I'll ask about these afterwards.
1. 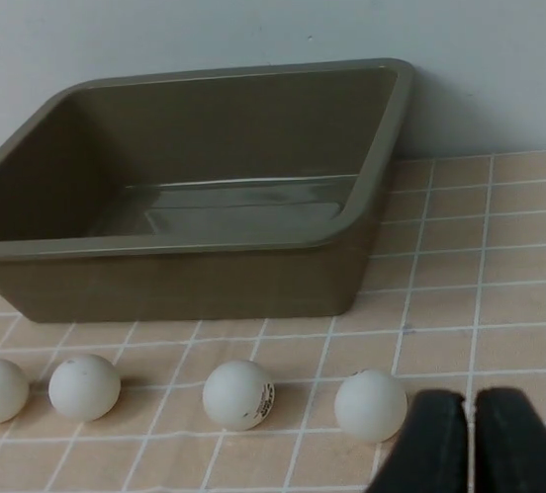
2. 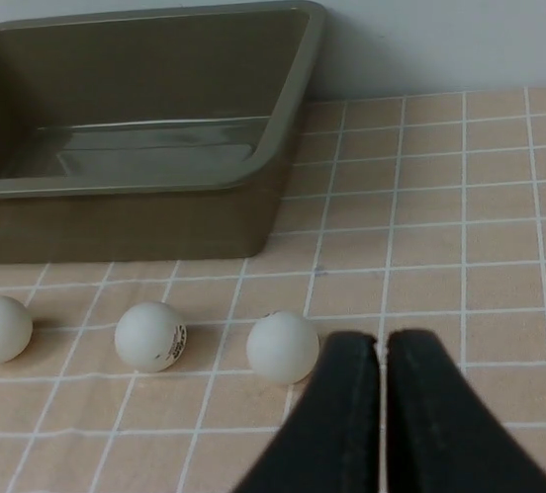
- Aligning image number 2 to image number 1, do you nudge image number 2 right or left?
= right
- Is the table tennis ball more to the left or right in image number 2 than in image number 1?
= left
